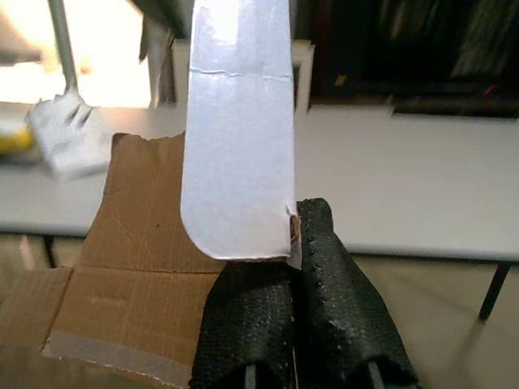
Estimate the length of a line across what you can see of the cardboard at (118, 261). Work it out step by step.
Real span ≈ 10.2 cm
Endpoints: (89, 361), (155, 139)
Apparent span = sqrt((155 - 89)^2 + (361 - 139)^2) = 232 px
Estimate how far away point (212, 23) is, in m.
0.090
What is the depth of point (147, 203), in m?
0.149
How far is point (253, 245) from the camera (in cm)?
6.2
